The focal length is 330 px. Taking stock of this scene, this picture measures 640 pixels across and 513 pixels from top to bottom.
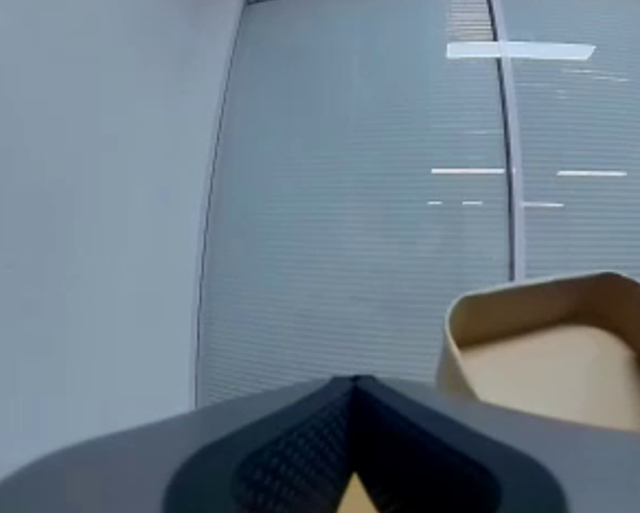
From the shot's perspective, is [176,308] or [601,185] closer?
[601,185]

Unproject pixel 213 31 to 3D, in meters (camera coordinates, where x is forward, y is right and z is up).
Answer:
(1.170, -0.460, 0.922)

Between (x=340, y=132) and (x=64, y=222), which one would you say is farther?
(x=340, y=132)

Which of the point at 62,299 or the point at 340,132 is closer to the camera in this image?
the point at 62,299

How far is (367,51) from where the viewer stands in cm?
101.8

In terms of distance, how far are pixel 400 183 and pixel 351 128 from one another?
246 millimetres

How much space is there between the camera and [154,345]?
1116mm

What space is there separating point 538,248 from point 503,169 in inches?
10.26

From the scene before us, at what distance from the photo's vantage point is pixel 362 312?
0.975 meters

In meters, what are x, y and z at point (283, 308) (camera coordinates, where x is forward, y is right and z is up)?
(1.040, -0.114, -0.163)

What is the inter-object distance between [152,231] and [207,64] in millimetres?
685

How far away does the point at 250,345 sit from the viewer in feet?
3.482

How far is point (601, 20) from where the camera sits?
0.781 meters

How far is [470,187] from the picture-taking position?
2.991ft

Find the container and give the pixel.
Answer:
[566, 365]

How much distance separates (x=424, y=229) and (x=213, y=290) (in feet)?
2.347

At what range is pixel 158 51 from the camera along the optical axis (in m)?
1.066

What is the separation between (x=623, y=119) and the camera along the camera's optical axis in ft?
2.521
